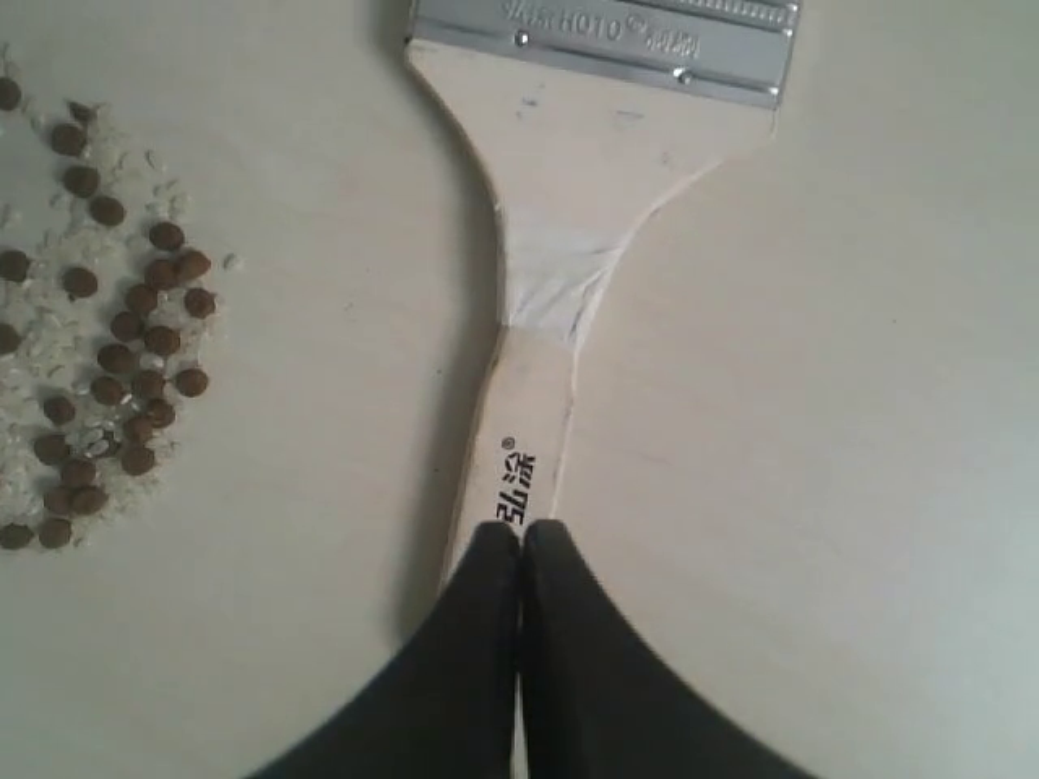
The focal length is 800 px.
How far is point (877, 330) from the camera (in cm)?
22.0
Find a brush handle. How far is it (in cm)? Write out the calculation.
Pixel: (521, 430)
Edge pixels: (470, 450), (561, 470)
Apparent size = √((561 - 470)² + (470 - 450)²) = 93 px
Actual size ≈ 2.4 cm
Distance from the camera = focal length · actual size / apparent size = 800 · 2.4 / 93 = 20.6 cm
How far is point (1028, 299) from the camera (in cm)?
22.1
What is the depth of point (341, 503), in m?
0.220
